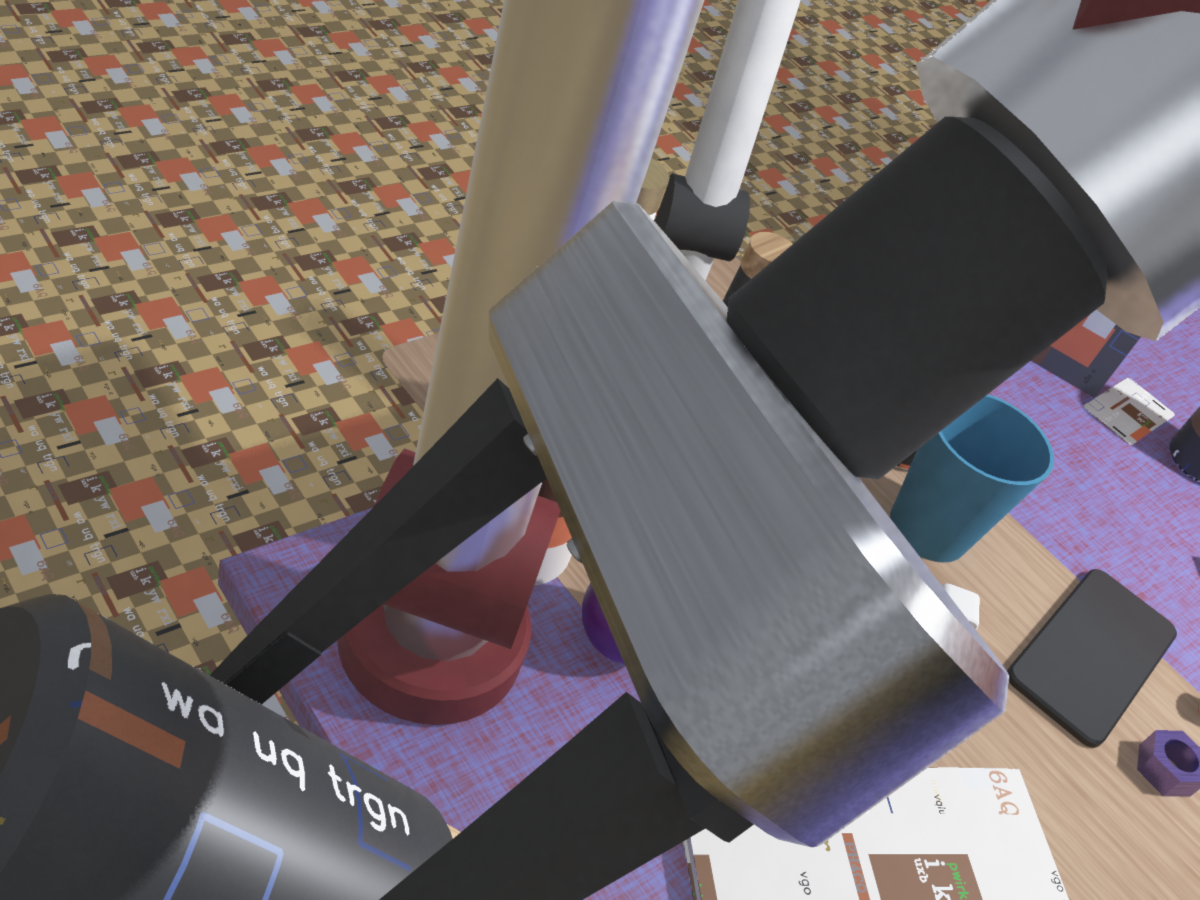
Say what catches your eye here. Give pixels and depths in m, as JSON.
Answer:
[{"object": "card", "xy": [1129, 411], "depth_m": 1.117}, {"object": "phone", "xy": [1092, 657], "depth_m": 0.882}]

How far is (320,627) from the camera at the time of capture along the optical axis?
28.8 centimetres

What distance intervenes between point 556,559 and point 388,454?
92.9 centimetres

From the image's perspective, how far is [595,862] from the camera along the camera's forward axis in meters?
0.201

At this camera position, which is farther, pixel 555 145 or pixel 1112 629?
pixel 1112 629

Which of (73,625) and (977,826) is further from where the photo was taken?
(977,826)

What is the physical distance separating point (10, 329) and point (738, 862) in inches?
53.66

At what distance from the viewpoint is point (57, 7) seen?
2205 mm

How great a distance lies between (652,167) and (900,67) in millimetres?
2541

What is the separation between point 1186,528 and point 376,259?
4.306 feet

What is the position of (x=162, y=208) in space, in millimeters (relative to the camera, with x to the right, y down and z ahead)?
(-680, -375, 1908)

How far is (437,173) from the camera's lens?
2159 mm

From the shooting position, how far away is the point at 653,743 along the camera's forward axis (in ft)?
0.647

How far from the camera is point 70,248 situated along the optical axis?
1796mm

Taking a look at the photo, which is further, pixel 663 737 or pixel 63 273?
pixel 63 273

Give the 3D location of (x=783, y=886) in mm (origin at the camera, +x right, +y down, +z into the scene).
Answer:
(103, 246, 691)

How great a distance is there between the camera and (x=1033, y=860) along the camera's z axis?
746mm

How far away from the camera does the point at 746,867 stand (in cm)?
69.3
